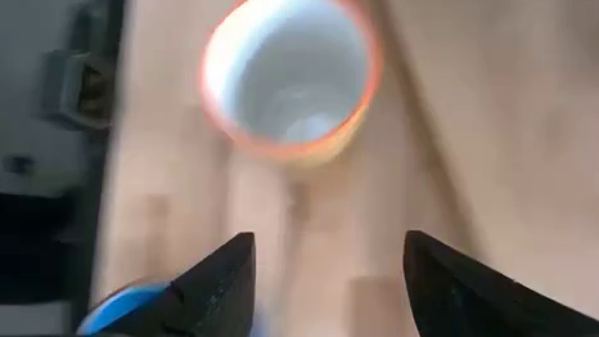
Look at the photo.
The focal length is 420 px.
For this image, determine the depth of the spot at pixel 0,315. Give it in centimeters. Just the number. 117.7
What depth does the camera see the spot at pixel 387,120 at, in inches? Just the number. 11.8
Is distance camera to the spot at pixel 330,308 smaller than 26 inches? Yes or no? Yes.
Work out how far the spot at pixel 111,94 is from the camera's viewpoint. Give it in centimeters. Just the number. 31.1
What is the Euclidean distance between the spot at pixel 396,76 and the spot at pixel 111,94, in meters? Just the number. 0.211
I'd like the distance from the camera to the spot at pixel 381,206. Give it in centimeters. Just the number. 29.0
